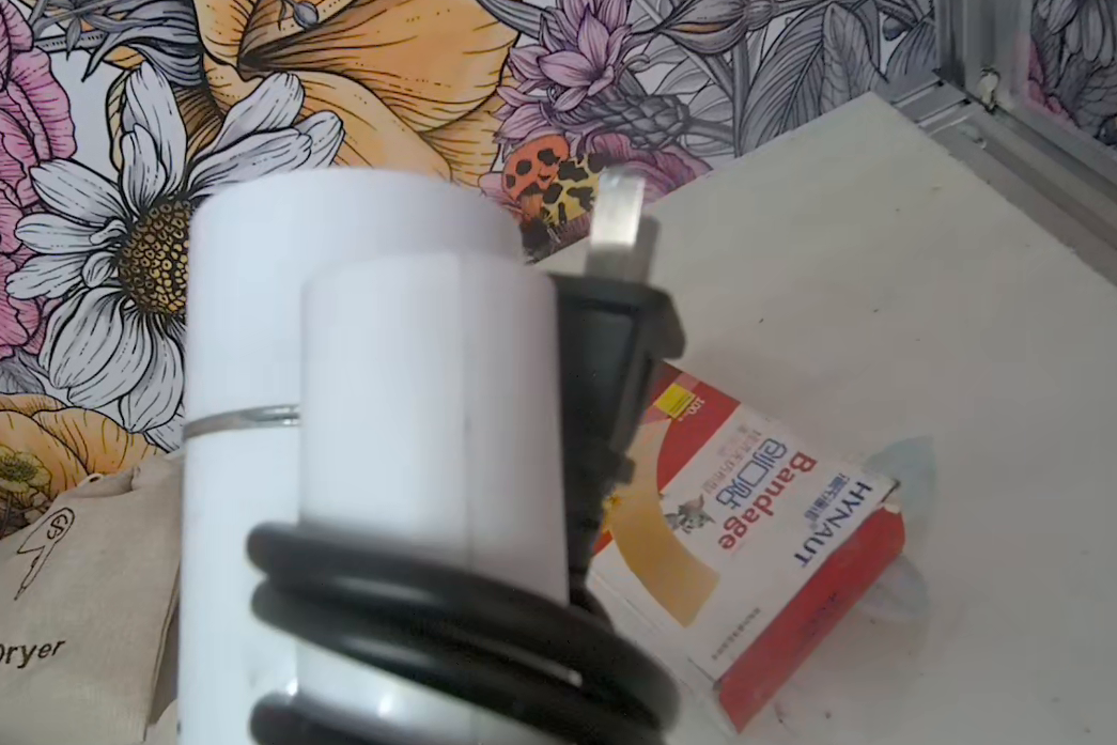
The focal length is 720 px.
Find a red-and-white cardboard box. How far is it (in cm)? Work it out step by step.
Location: (753, 532)
Edge pixels: (640, 618), (799, 439)
Size in the image = sqrt((799 - 640)^2 + (618 - 439)^2) = 239 px
Actual size: about 9.8 cm
Distance = focal length * actual size / size in the image = 720 * 9.8 / 239 = 29.5 cm
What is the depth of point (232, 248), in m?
0.101
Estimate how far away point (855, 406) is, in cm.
35.3
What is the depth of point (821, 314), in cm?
39.9
